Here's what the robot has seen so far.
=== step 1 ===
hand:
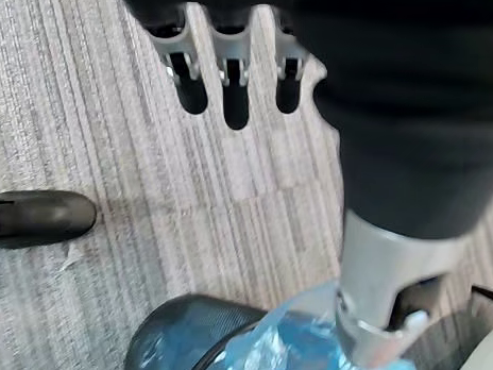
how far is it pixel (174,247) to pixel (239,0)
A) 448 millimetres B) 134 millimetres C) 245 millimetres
A
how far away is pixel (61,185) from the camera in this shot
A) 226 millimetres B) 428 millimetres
B
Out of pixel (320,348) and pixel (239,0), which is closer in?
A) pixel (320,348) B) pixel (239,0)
B
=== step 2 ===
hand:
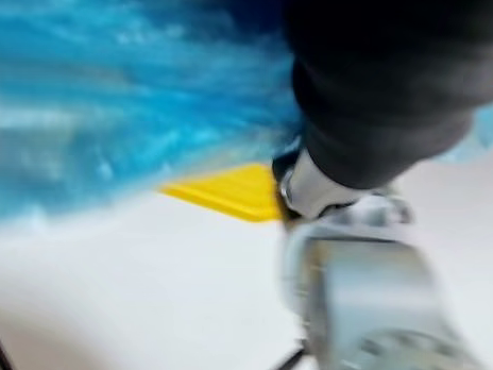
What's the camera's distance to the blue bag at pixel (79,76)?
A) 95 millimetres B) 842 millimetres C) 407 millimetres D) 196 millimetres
A
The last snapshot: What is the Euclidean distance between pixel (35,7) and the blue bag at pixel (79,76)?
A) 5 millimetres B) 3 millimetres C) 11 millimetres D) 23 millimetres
D
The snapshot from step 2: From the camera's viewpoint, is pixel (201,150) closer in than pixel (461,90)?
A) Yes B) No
B
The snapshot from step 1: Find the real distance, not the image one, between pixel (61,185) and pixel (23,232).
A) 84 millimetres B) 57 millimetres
A
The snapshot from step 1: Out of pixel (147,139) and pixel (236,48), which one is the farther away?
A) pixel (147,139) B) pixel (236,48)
A
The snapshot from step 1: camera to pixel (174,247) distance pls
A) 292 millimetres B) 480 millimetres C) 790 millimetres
B
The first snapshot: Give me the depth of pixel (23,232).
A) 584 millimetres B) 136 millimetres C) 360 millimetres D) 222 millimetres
C
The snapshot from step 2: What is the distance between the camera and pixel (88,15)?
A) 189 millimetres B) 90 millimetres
B
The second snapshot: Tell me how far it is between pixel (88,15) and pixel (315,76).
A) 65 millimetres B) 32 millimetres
A
